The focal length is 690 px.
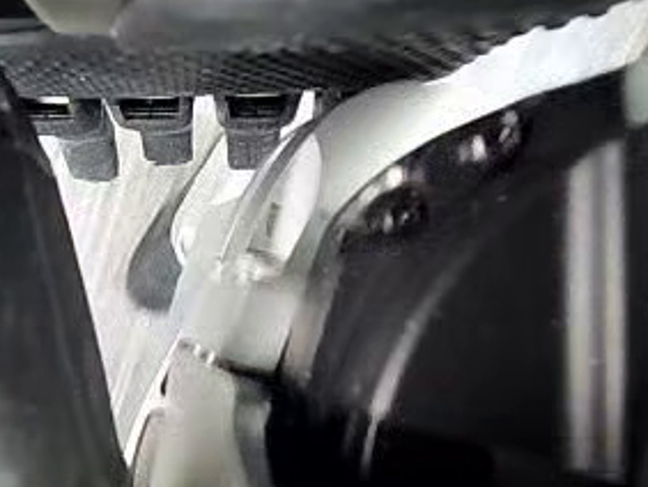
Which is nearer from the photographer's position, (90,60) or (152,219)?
(90,60)

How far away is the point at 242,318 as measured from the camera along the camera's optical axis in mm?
97

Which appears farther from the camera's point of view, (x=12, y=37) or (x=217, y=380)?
(x=217, y=380)

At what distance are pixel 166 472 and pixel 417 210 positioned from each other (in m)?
0.046

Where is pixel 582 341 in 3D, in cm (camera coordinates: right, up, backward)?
(2.9, -1.1, -8.6)

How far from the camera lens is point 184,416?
0.091m

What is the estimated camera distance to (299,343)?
0.094 metres

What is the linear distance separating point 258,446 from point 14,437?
3.5 centimetres

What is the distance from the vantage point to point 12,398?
2.01 inches

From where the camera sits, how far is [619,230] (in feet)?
0.280

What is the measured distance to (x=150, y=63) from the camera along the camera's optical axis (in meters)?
0.081

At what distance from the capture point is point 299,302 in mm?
96

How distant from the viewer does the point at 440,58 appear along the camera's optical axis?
0.303 feet

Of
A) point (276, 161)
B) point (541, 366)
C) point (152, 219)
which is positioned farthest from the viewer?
point (152, 219)

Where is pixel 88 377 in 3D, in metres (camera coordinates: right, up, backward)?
(-0.022, -0.013, -0.064)

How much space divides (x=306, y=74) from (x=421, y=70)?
16mm

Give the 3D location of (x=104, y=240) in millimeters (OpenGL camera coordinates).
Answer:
(-204, 4, -631)

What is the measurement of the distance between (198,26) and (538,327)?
0.052 m

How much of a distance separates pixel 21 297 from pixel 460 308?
54mm

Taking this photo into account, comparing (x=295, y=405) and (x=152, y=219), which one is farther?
(x=152, y=219)

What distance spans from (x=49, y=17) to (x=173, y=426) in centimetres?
5.6

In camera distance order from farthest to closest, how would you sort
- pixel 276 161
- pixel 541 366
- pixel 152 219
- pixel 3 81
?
pixel 152 219 > pixel 276 161 > pixel 541 366 > pixel 3 81

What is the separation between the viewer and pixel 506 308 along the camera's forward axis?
0.088 m
